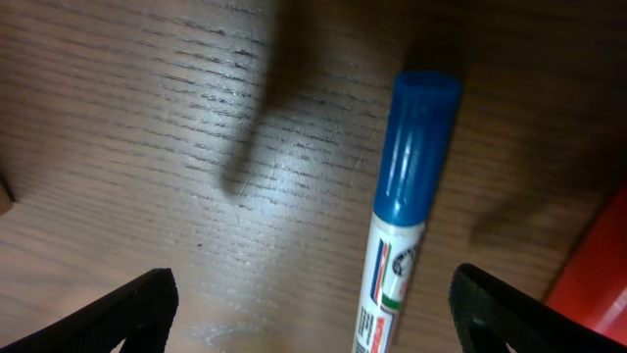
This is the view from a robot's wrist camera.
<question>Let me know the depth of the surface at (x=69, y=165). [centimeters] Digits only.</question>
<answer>11.7</answer>
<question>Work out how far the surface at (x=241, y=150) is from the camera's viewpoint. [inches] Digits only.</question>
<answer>3.9</answer>
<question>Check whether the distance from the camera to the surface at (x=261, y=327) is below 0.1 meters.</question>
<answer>No</answer>
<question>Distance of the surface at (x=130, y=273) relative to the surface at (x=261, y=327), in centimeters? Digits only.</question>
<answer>6.9</answer>
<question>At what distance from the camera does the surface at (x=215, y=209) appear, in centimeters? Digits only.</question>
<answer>11.7</answer>
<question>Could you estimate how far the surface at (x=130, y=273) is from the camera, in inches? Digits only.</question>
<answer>6.0</answer>
